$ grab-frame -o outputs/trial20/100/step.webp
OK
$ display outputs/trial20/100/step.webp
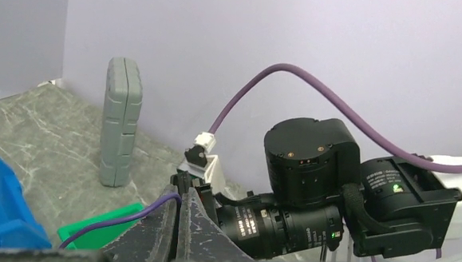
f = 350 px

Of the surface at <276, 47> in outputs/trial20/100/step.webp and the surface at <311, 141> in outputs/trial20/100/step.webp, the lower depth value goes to the surface at <311, 141> in outputs/trial20/100/step.webp.
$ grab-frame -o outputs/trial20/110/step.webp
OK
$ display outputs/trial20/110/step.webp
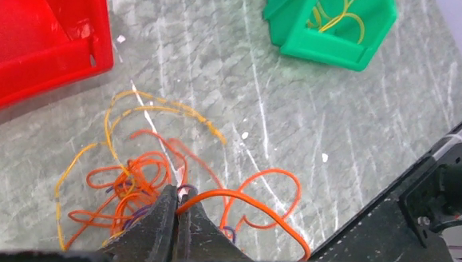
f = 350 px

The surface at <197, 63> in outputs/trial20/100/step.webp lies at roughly 69.8 centimeters from the camera.
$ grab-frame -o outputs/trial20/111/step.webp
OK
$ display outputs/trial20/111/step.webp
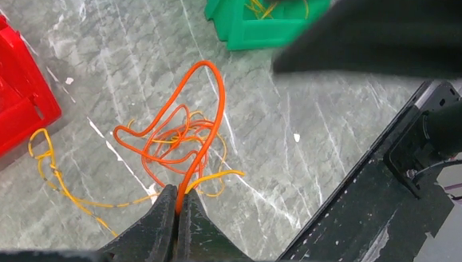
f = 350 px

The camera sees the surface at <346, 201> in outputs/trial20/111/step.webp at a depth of 39.6 centimeters.
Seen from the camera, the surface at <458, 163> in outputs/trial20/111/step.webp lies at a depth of 49.6 centimeters.
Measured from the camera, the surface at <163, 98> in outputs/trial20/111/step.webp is 33.9 centimeters away.
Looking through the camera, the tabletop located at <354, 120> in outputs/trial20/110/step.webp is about 43.6 centimeters away.
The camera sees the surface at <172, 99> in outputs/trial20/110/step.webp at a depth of 30.4 centimeters.
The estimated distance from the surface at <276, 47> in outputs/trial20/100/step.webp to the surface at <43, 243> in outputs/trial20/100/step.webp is 48.7 centimeters.
